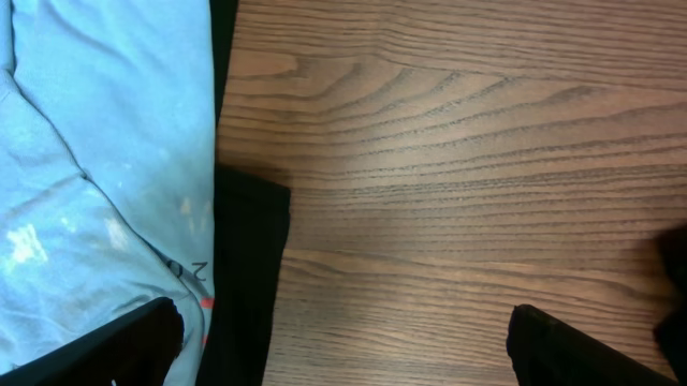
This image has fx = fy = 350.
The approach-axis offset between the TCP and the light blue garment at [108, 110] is one hundred thirty-five millimetres.
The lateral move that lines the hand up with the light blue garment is one hundred forty millimetres to the left.
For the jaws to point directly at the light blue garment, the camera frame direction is up.
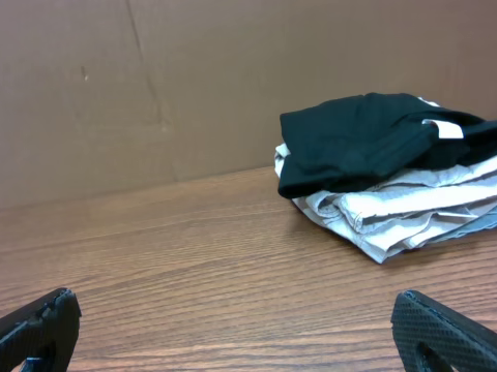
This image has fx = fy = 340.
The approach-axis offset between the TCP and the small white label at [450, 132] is two hundred fifty-three millimetres.
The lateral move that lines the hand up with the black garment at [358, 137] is one hundred forty-seven millimetres to the right.
